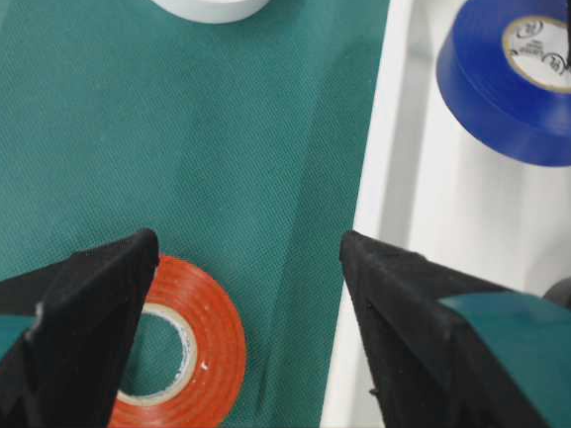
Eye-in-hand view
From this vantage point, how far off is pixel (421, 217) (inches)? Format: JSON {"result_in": 11.7}
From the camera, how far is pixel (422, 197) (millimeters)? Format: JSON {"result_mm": 300}
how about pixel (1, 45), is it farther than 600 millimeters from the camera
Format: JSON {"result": false}
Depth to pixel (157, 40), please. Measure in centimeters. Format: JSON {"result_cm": 28.2}
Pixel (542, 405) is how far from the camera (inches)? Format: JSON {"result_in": 3.1}
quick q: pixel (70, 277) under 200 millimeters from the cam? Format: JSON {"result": true}
